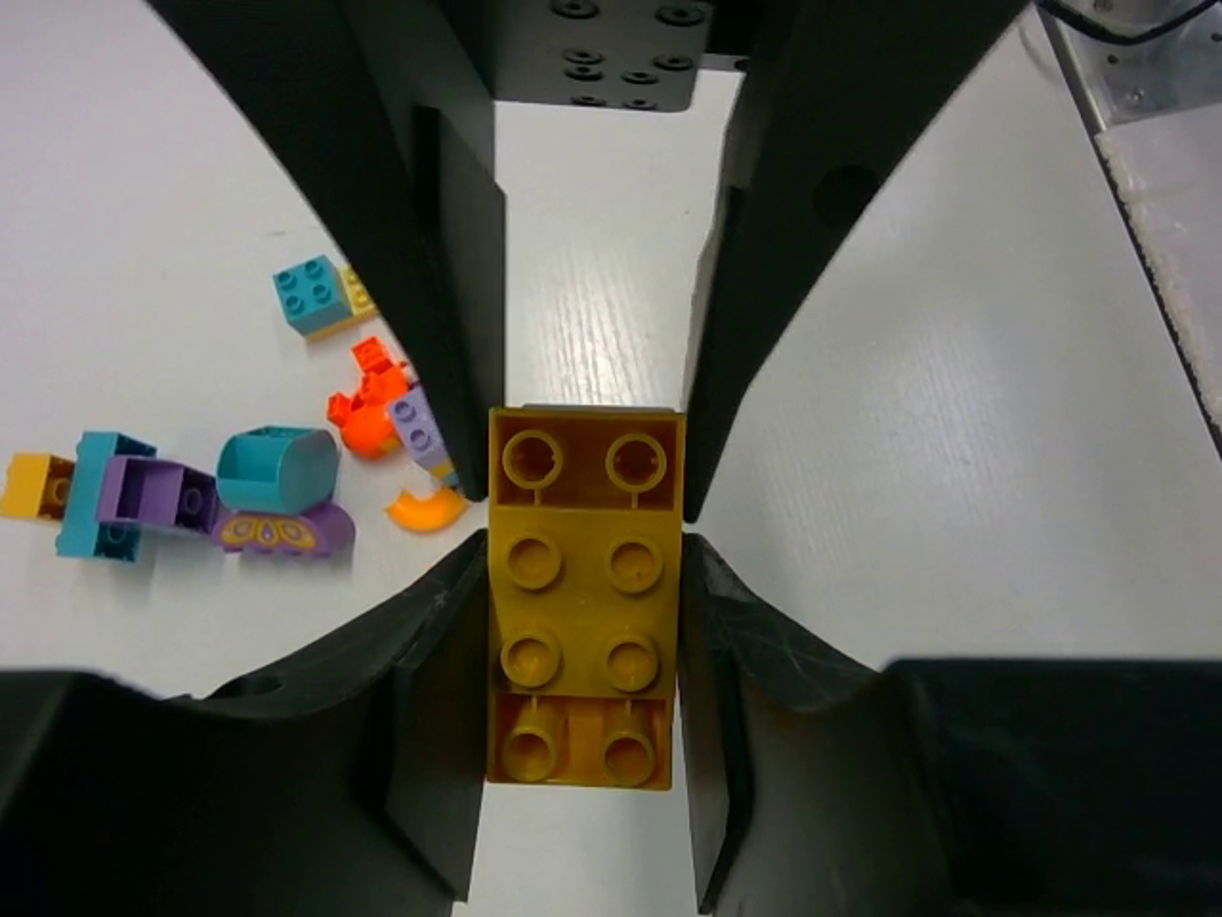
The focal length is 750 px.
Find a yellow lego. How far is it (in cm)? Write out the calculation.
Pixel: (41, 478)
Endpoints: (29, 518), (44, 452)
Size in pixels = √((44 - 29)² + (518 - 452)²) = 68 px
Physical size ≈ 3.2 cm
Depth = focal length × physical size / size in pixels = 750 × 3.2 / 68 = 35.3 cm
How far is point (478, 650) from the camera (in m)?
0.12
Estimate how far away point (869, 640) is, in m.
0.37
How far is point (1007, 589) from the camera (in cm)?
37.2
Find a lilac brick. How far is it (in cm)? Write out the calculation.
Pixel: (146, 491)
Endpoints: (156, 527), (163, 460)
Size in pixels = √((163 - 156)² + (527 - 460)²) = 67 px
Physical size ≈ 3.3 cm
Depth = focal length × physical size / size in pixels = 750 × 3.3 / 67 = 36.9 cm
